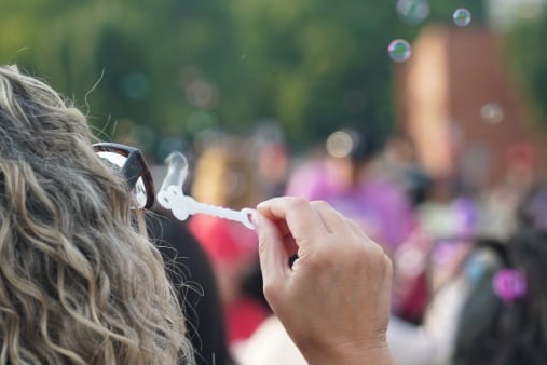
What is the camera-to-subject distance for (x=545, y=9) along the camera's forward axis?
134ft

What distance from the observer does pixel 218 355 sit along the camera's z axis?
246cm

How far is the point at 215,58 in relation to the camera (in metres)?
68.4

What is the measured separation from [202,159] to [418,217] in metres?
4.96

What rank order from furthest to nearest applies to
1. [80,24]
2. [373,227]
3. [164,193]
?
[80,24] → [373,227] → [164,193]

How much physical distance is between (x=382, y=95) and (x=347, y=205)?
50.9 metres

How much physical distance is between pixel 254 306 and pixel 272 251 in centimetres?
350

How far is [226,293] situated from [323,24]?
4941 cm

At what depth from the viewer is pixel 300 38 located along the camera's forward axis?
5868cm

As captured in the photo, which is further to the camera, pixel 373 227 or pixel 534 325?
pixel 373 227

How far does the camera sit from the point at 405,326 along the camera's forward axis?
4.89 m

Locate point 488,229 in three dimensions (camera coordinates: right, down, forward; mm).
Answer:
(2080, 454, 11497)

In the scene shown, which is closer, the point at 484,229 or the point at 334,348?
the point at 334,348

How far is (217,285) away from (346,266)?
1174 mm

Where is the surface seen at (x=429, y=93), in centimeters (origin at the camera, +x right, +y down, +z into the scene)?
(519, -295, 3950)

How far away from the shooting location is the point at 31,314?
124cm

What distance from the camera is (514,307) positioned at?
2825mm

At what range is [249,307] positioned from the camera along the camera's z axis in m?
4.85

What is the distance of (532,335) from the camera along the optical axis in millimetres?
2745

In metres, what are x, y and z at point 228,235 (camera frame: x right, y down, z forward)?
(-0.19, 0.23, 5.11)

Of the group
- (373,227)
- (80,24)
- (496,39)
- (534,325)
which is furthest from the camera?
(496,39)

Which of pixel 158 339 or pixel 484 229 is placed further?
pixel 484 229

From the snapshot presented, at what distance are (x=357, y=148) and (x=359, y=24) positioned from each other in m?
46.4
